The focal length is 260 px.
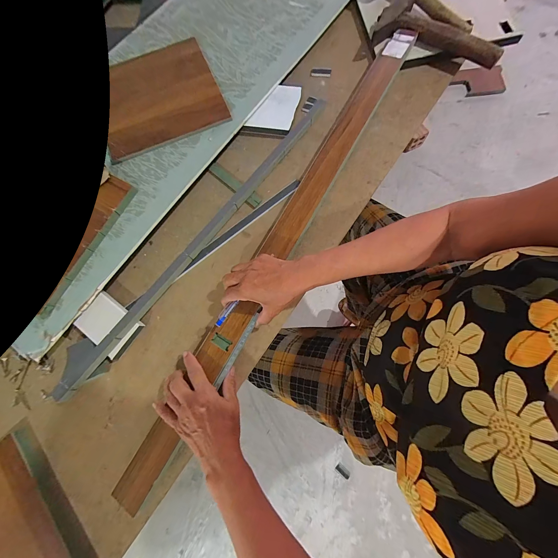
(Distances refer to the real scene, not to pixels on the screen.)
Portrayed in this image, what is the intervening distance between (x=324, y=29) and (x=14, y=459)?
3.201 ft

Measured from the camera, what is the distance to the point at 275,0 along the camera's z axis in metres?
0.554

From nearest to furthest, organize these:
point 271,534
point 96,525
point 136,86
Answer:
point 271,534
point 96,525
point 136,86

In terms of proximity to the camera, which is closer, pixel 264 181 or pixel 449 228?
pixel 449 228

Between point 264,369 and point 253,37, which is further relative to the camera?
point 253,37

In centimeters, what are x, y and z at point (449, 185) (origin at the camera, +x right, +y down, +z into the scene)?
(70.1, -38.3, 104.8)

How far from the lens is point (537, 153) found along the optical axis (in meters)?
1.031

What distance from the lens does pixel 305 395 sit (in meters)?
0.432

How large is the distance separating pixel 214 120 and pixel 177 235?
0.777 ft

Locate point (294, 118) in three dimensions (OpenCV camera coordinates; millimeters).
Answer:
(31, -322, 512)

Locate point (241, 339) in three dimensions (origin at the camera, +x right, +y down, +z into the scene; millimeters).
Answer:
(-59, 94, 399)

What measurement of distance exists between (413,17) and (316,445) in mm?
1160

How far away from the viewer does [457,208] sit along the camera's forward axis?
31.6 cm

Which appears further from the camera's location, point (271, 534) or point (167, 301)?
point (167, 301)

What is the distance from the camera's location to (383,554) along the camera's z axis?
759 millimetres

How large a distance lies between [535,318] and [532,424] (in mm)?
70

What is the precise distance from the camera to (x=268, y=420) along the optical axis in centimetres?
90.0

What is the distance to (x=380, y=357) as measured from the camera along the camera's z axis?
337mm

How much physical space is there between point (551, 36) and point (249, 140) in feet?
5.102

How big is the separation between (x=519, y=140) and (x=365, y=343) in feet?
4.153

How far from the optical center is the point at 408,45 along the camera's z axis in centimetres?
50.0

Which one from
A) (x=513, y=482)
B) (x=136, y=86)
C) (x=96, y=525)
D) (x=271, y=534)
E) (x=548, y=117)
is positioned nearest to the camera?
(x=513, y=482)

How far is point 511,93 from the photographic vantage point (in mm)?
1057
